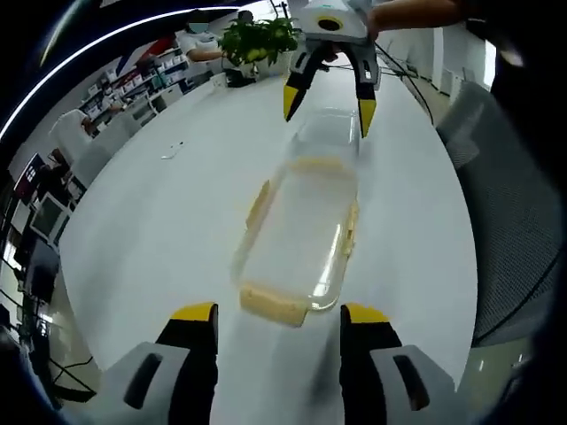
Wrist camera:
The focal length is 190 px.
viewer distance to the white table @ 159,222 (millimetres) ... 250
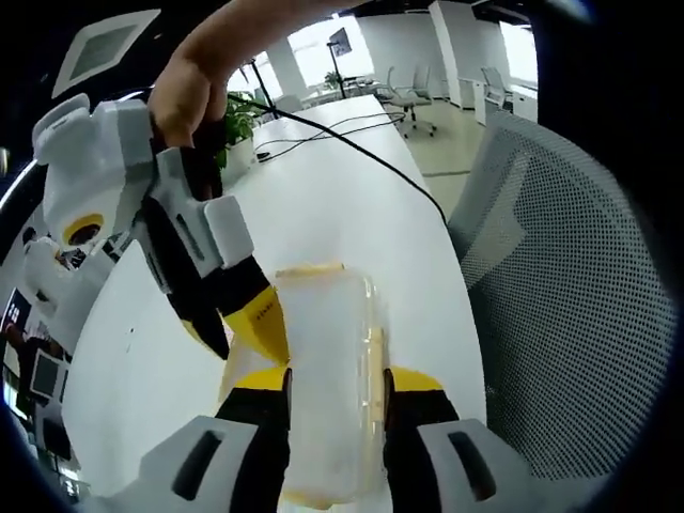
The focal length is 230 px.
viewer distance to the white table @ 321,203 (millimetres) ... 396
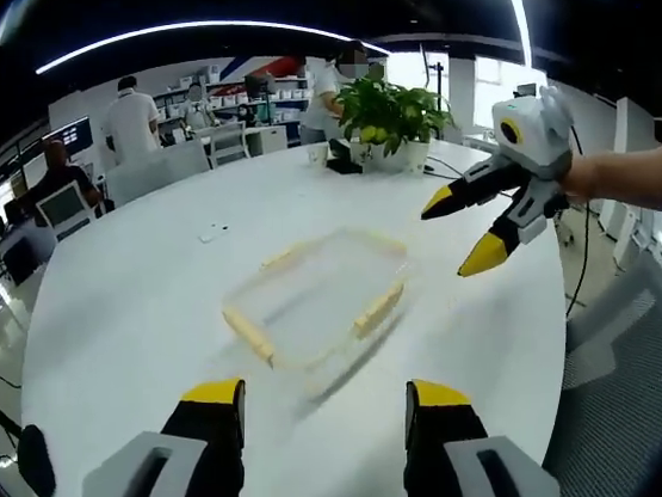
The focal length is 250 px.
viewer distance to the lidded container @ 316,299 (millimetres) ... 296
